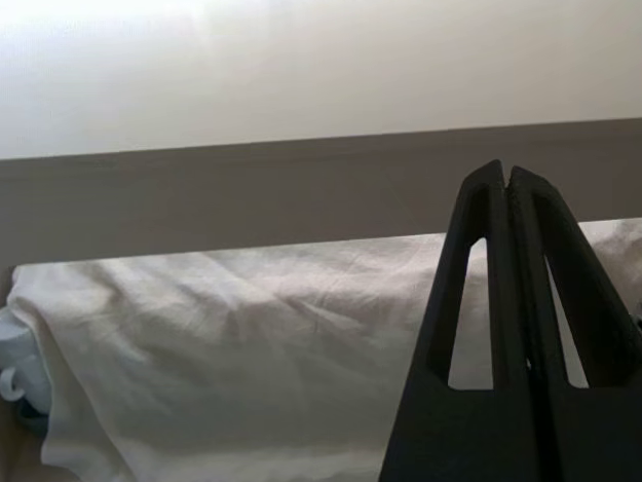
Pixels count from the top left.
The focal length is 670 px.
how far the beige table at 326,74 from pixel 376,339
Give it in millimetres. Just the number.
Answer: 360
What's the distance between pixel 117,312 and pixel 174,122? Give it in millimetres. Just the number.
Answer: 388
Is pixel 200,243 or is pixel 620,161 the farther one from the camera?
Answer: pixel 200,243
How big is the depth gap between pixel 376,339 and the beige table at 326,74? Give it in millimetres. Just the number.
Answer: 271
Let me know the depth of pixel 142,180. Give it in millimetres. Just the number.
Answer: 465
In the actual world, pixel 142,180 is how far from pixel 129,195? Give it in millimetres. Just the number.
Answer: 19
